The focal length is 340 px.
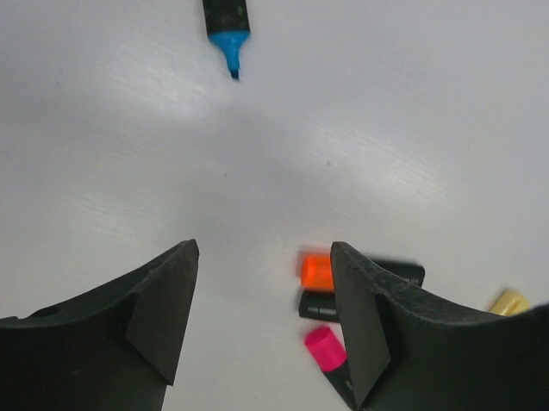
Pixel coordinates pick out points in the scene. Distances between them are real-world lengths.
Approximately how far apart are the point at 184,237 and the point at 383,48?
0.199 metres

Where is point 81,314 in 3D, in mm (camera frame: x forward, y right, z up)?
(71, -41, -23)

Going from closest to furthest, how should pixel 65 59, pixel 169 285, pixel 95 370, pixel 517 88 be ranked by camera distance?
pixel 95 370 → pixel 169 285 → pixel 65 59 → pixel 517 88

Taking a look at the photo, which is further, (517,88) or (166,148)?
(517,88)

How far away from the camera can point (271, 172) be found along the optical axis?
0.249 meters

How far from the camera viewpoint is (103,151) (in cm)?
22.8

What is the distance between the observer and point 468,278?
0.298m

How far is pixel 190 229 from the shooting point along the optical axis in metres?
0.249

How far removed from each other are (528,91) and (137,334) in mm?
322

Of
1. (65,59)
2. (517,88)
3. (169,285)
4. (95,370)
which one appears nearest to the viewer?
(95,370)

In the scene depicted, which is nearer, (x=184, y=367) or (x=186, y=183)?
(x=186, y=183)

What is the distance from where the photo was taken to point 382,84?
246mm

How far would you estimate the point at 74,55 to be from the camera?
0.212 meters

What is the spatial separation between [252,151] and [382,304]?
7.05 inches

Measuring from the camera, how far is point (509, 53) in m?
0.256

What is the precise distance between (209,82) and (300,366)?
24.3 cm

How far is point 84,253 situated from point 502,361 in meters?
0.260

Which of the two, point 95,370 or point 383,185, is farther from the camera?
point 383,185

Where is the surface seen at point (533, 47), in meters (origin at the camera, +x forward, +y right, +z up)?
(0.258, 0.199, 0.122)

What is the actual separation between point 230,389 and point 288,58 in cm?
27.0

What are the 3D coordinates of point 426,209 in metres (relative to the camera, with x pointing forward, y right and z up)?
(0.276, 0.125, -0.004)

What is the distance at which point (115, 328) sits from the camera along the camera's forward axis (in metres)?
0.077

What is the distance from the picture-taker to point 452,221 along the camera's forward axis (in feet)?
0.925
